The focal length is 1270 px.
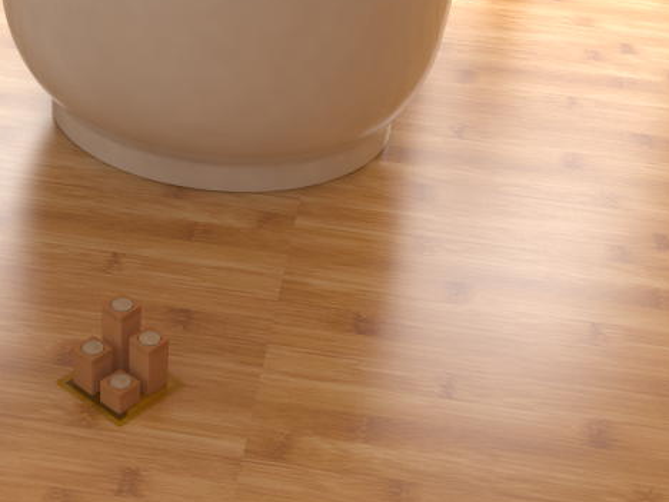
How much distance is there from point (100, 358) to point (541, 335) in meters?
0.75

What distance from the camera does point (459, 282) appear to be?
88.8 inches

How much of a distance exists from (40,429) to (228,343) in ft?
1.17

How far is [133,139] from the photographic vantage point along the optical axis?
232cm

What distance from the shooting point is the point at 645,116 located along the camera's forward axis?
2.85 meters

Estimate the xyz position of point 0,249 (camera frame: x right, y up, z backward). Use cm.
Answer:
(-58, 0, -218)

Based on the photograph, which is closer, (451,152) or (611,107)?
(451,152)

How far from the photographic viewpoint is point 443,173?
2.56 m

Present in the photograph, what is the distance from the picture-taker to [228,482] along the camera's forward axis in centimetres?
178

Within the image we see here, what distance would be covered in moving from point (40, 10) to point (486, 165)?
941 mm

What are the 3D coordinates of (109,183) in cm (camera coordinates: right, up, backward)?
(-43, 13, -240)

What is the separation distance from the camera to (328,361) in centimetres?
204

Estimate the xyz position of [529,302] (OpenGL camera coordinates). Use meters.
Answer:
(0.34, -0.09, -2.23)

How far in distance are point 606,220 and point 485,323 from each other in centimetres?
44

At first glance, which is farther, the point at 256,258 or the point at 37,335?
the point at 256,258

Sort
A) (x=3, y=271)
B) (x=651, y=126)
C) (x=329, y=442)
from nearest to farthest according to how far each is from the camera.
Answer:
(x=329, y=442) < (x=3, y=271) < (x=651, y=126)

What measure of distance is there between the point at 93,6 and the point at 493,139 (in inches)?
37.6

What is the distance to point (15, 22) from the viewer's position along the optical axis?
2.29 m

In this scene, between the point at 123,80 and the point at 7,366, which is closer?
the point at 7,366

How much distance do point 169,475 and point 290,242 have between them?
0.64 metres

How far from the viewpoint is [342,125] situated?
2.29 meters

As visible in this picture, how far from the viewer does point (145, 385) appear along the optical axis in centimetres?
190

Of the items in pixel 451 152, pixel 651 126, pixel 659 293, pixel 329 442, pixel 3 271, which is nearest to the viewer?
pixel 329 442
